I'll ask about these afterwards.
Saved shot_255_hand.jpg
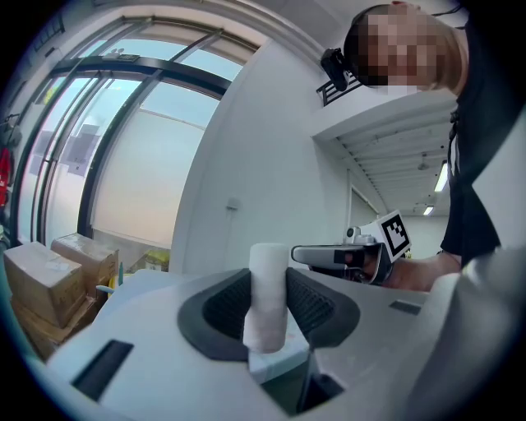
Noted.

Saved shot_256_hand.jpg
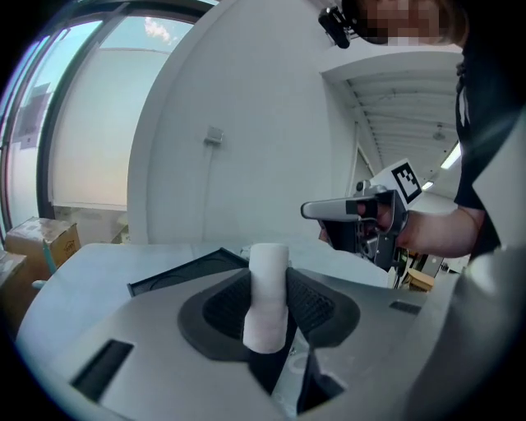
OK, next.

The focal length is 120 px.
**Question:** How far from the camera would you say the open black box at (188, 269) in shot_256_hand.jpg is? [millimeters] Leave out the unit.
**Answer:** 229

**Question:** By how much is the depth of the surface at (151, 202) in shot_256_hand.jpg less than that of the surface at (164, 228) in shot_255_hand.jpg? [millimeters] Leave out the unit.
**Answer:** 472

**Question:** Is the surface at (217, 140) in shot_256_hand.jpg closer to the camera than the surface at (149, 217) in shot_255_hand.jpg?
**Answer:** Yes

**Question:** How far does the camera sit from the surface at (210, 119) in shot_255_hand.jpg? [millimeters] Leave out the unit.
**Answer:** 805

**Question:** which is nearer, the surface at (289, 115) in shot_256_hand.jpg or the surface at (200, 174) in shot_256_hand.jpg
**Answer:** surface at (200, 174) in shot_256_hand.jpg

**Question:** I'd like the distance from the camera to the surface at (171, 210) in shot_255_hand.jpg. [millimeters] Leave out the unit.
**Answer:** 956

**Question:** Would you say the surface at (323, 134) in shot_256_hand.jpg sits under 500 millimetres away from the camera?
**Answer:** No

